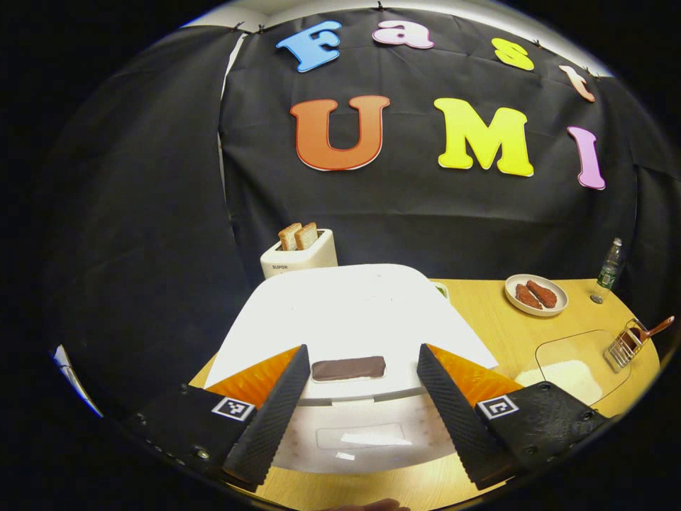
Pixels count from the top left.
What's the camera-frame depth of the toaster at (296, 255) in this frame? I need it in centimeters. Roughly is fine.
The toaster at (296, 255) sits about 44 cm away.
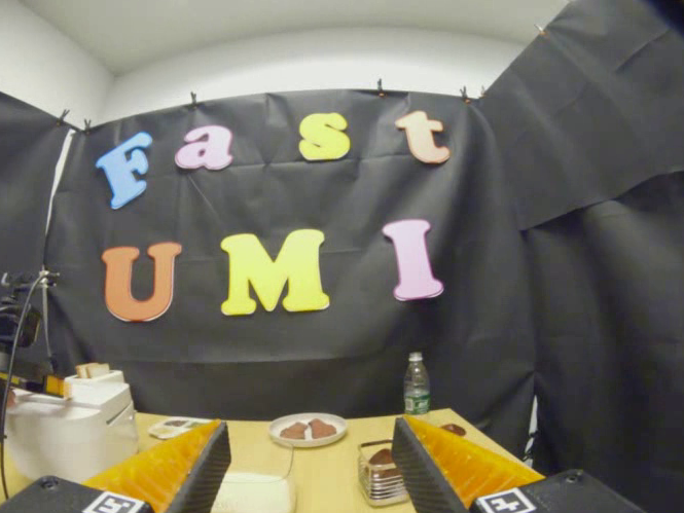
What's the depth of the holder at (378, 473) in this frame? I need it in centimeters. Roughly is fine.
The holder at (378, 473) sits about 39 cm away.
